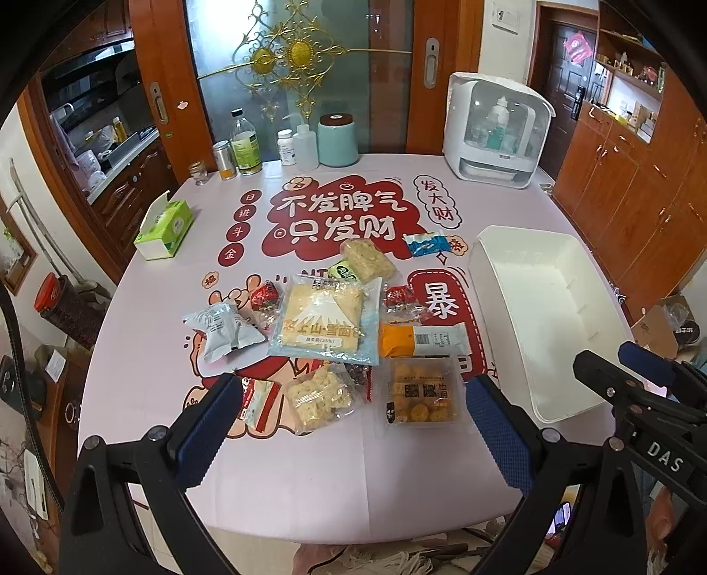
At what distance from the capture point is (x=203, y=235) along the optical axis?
52.3 cm

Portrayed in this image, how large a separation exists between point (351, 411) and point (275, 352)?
0.428 ft

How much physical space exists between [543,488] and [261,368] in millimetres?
358

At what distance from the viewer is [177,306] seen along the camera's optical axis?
416 mm

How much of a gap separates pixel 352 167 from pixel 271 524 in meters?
0.759

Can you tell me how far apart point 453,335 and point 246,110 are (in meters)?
0.777

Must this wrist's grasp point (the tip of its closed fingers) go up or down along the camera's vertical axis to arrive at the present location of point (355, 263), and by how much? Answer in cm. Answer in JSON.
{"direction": "up", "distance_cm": 9.1}

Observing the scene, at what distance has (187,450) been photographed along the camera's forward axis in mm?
62

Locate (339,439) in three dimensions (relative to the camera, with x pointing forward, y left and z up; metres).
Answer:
(0.298, 0.015, -0.169)

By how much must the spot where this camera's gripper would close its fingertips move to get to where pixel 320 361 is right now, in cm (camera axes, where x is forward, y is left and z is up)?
(22.5, 4.2, -4.7)

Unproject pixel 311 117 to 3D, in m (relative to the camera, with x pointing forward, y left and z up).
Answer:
(0.643, 0.114, 0.519)

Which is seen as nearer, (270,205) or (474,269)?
(474,269)

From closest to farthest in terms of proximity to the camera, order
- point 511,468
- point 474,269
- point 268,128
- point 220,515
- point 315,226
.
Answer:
point 511,468 → point 220,515 → point 474,269 → point 315,226 → point 268,128

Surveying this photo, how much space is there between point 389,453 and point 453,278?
0.295 meters

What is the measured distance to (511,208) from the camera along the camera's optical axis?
0.565m

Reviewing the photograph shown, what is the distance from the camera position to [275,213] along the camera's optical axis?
55.1 centimetres

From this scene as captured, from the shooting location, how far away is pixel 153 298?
16.84 inches

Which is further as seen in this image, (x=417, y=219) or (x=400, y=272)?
(x=417, y=219)

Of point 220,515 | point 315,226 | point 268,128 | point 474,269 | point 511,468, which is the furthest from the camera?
point 268,128

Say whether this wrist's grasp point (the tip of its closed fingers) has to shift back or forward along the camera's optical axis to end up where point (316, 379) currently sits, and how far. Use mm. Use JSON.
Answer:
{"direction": "forward", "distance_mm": 182}

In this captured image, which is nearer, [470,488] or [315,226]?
[470,488]

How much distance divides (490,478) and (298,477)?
24.0 centimetres

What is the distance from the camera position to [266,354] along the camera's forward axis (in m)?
0.363

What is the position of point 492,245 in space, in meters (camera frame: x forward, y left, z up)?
(0.416, -0.241, 0.094)

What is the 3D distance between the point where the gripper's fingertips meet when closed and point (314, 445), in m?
0.220

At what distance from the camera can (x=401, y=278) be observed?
0.438 meters

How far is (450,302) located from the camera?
409 millimetres
